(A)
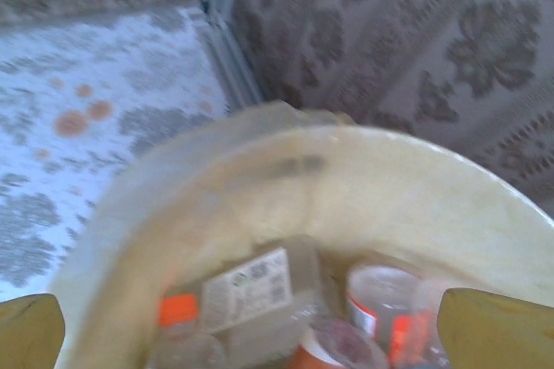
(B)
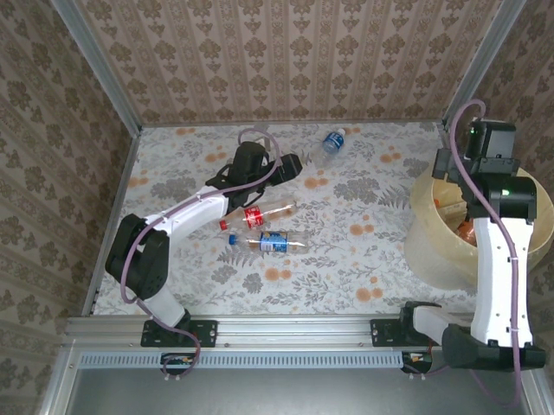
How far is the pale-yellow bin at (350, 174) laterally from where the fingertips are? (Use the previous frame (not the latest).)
Right: 6.4 cm
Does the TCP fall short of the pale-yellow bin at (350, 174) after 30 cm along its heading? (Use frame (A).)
No
